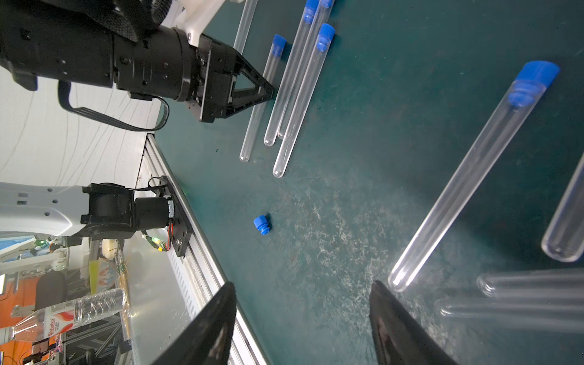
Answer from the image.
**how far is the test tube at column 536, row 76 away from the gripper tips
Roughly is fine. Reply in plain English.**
7 inches.

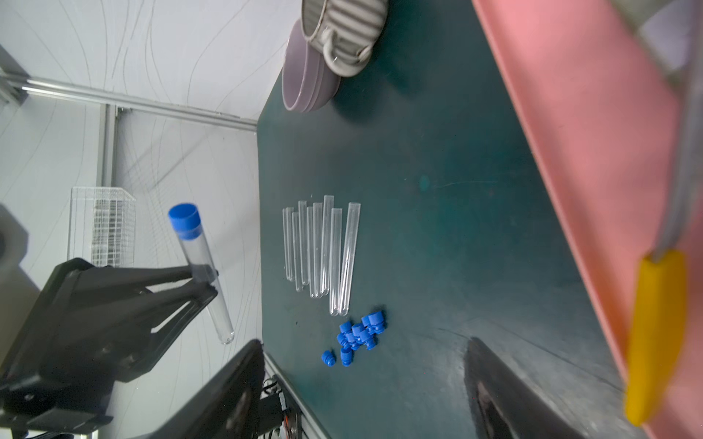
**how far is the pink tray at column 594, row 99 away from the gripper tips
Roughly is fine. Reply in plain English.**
7 inches.

